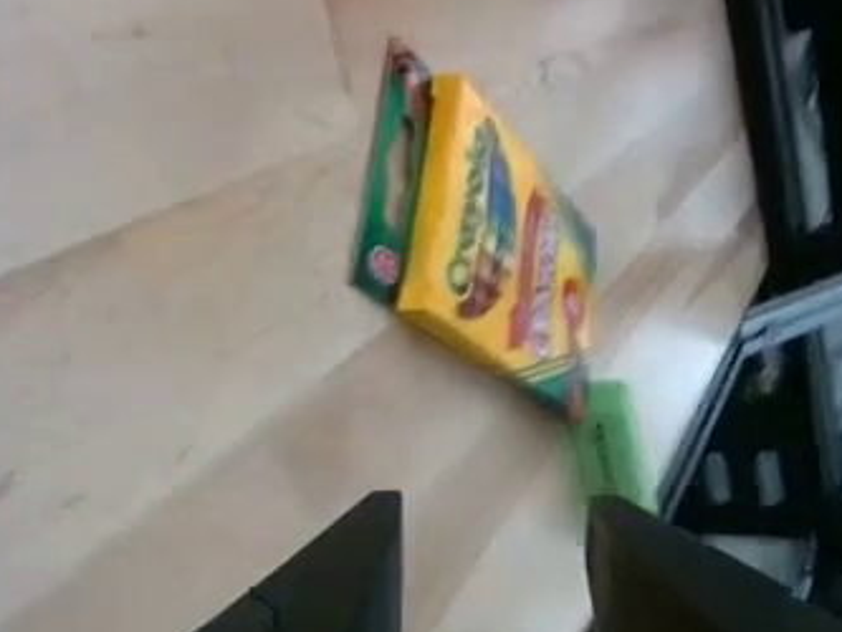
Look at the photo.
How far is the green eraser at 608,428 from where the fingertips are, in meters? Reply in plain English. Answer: The distance separating the green eraser at 608,428 from the fingertips is 0.190 meters.
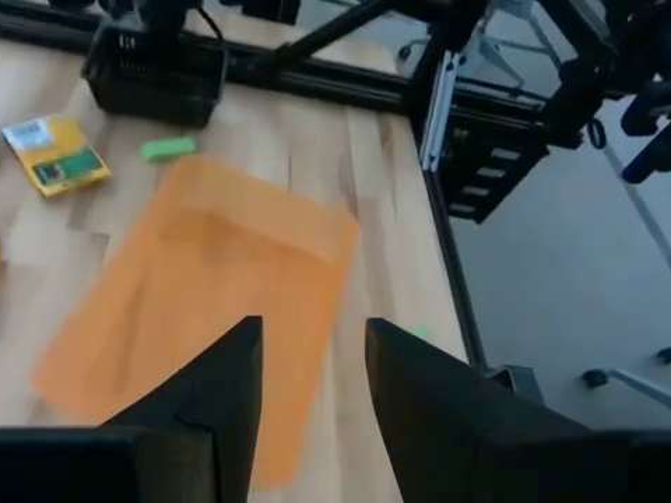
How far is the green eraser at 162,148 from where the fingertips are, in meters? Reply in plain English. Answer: The distance separating the green eraser at 162,148 from the fingertips is 0.444 meters.
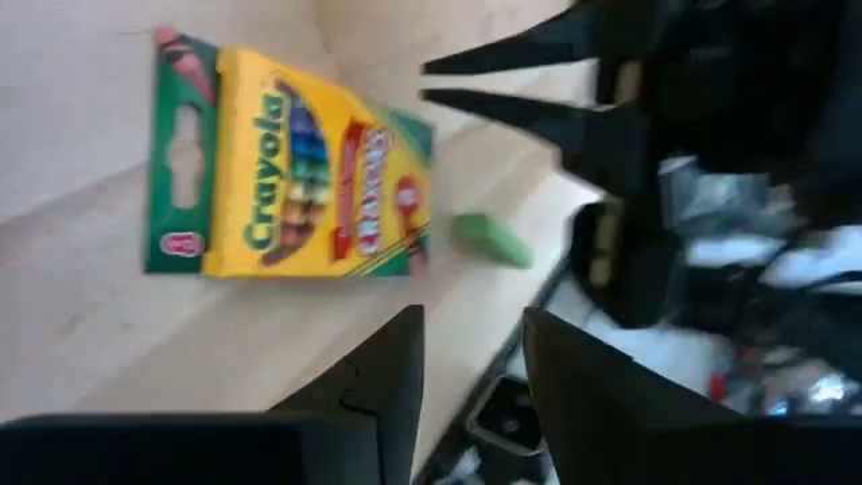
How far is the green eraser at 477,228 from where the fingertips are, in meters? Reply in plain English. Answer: The distance separating the green eraser at 477,228 from the fingertips is 0.126 meters.
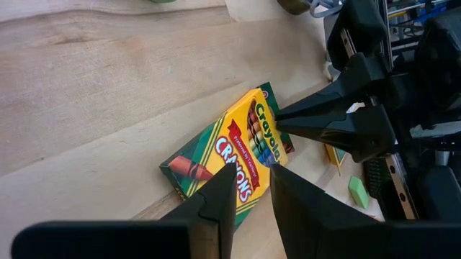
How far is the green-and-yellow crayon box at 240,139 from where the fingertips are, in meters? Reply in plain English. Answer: The distance separating the green-and-yellow crayon box at 240,139 from the fingertips is 0.054 meters.
